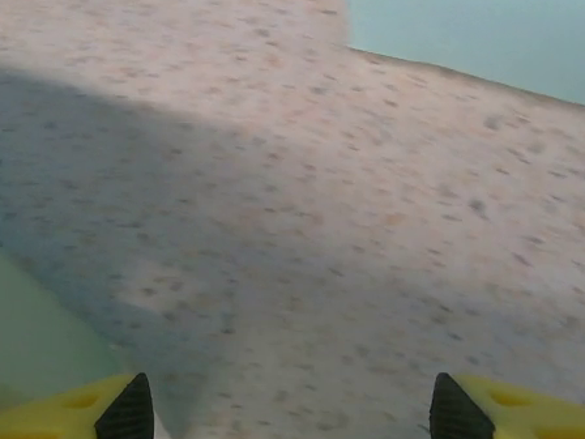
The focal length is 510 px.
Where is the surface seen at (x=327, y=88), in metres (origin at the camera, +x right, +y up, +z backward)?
(0.013, 0.049, -0.191)

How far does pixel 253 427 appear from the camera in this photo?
0.485 feet

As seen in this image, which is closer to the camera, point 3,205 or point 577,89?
point 577,89

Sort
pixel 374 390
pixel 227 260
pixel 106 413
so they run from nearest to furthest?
pixel 106 413, pixel 374 390, pixel 227 260

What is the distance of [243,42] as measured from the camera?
20.9cm

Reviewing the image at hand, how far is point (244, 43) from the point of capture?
0.685ft

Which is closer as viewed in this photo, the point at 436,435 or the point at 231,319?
the point at 436,435

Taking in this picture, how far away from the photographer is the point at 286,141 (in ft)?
0.61

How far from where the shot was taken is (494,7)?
152 mm

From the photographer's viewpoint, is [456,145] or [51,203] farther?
[51,203]

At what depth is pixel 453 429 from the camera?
8.4cm

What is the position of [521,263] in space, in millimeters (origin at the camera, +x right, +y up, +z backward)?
(67, -13, -151)

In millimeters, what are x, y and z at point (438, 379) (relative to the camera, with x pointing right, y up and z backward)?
(26, -28, -91)

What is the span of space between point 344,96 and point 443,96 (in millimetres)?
35

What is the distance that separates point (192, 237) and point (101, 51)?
0.351 ft

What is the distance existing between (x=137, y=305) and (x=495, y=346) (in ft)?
0.37

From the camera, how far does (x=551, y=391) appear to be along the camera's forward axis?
0.14m

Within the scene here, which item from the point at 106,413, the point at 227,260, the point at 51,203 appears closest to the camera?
the point at 106,413

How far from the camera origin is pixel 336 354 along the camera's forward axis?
15.1 centimetres

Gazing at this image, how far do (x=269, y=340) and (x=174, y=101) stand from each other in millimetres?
105

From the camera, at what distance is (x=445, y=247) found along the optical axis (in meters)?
0.16

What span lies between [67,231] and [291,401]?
0.343 feet

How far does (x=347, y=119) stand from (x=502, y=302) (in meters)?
0.08
